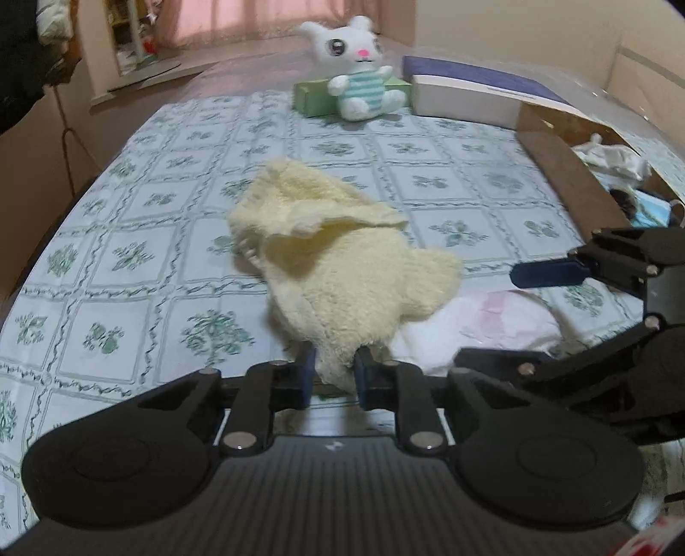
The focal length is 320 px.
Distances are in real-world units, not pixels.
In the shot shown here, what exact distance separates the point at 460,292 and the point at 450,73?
487mm

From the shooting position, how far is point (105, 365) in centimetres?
18.1

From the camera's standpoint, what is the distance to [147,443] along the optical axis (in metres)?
0.05

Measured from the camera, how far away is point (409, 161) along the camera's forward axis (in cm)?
36.4

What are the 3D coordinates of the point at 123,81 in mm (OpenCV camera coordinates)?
(-980, -884, 1049)

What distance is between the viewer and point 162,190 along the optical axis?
1.065ft

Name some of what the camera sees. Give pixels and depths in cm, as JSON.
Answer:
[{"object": "floral cloth", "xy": [128, 256], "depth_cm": 25.4}, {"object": "green box", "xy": [308, 96], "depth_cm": 44.6}, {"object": "white plush bunny", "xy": [359, 72], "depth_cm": 39.9}, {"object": "crumpled yellow towel", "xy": [342, 273], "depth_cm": 17.2}, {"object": "blue-topped white box", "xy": [471, 89], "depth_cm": 42.8}]

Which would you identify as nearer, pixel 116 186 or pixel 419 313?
pixel 419 313

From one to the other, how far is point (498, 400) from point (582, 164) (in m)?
0.34

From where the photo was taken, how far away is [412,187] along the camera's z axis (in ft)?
1.06

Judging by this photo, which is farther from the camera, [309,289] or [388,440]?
[309,289]

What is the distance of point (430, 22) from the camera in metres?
0.97

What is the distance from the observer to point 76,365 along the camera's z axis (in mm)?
177

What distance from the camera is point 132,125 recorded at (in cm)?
115.3

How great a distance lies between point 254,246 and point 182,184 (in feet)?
0.61

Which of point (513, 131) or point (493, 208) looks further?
point (513, 131)

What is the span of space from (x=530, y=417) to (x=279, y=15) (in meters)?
2.12

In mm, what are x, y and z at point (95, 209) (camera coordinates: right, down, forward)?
(-288, -75, 301)
